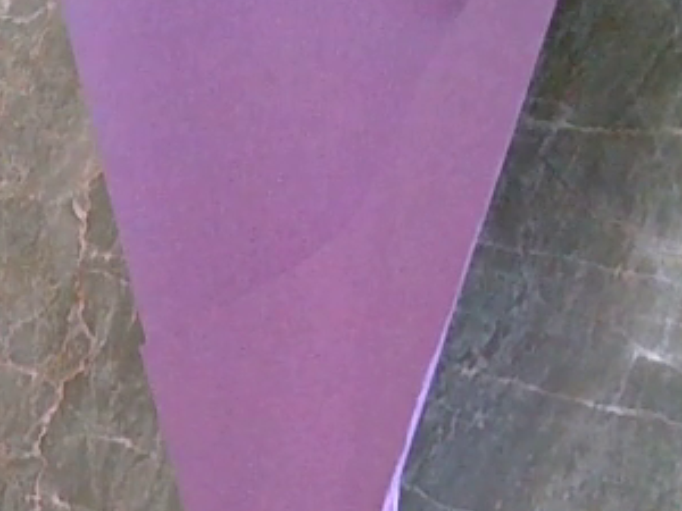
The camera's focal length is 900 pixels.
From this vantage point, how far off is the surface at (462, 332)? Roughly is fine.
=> roughly 5 in
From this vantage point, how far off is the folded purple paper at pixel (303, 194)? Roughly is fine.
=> roughly 5 in
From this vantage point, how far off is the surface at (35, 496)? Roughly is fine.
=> roughly 5 in
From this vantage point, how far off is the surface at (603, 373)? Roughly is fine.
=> roughly 4 in
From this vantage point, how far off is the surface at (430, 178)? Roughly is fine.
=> roughly 5 in
